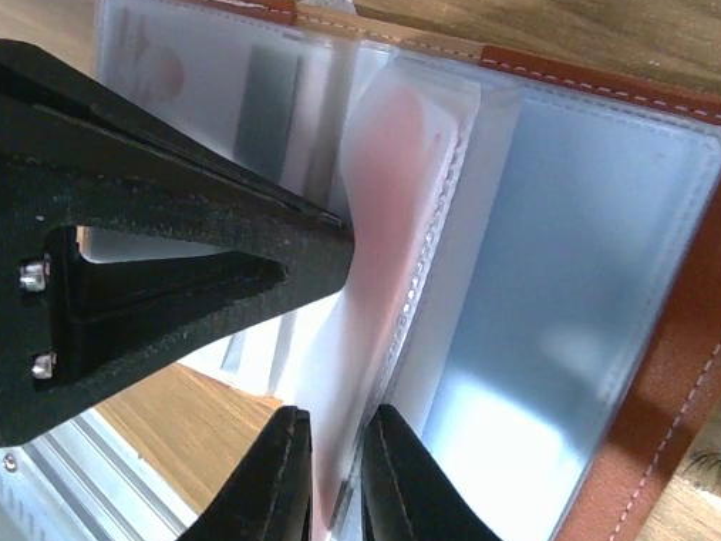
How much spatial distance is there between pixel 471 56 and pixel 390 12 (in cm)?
2.1

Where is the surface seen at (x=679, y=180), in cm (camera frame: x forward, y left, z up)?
(9.0, -5.1, 1.4)

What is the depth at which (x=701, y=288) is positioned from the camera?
0.308 ft

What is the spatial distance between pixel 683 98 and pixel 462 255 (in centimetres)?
4.4

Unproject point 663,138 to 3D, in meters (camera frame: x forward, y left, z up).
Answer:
(0.089, -0.048, 0.021)

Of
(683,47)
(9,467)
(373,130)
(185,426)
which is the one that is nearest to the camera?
(683,47)

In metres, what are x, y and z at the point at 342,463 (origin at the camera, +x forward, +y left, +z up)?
(0.102, 0.003, -0.035)

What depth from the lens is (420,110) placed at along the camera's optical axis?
99 mm

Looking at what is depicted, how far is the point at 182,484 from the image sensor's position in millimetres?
204

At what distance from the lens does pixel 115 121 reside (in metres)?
0.10

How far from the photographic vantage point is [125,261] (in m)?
0.13

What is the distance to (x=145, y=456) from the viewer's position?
21.5 centimetres

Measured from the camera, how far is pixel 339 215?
0.405 ft

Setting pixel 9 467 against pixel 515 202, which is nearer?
pixel 515 202

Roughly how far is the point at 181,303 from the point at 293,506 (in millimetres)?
56

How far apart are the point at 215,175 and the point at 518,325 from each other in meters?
0.07

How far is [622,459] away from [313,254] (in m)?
0.07

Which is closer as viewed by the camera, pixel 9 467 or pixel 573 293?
pixel 573 293

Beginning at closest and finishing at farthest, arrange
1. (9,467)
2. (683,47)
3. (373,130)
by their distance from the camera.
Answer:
(683,47) < (373,130) < (9,467)

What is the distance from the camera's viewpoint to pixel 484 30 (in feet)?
0.34

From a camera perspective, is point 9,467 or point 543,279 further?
point 9,467

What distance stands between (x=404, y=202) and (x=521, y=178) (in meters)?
0.02

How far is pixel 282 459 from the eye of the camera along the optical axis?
7.4 centimetres
